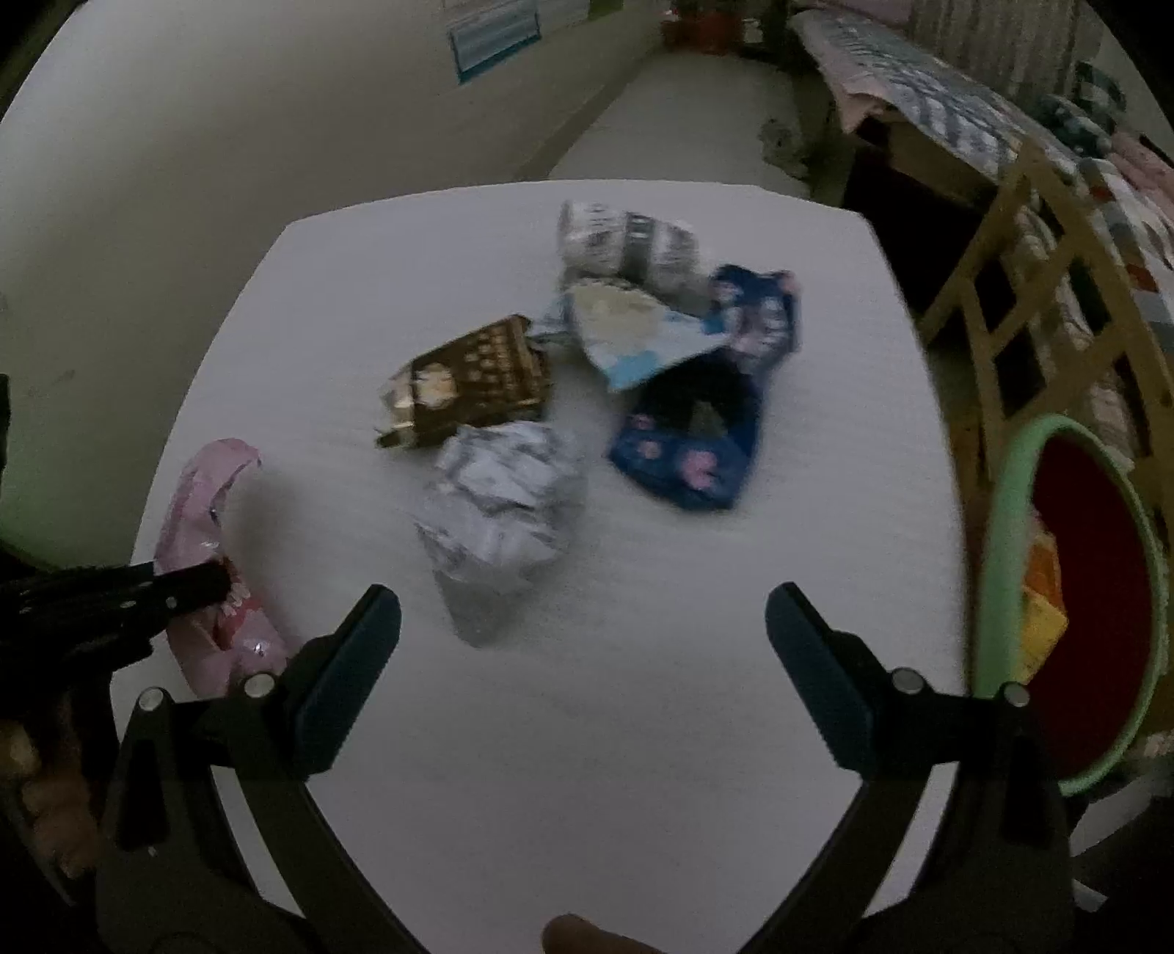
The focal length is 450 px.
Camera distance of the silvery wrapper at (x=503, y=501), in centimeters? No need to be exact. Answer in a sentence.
In this image, the depth of the silvery wrapper at (x=503, y=501) is roughly 16 cm.
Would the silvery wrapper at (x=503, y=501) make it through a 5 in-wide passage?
Yes
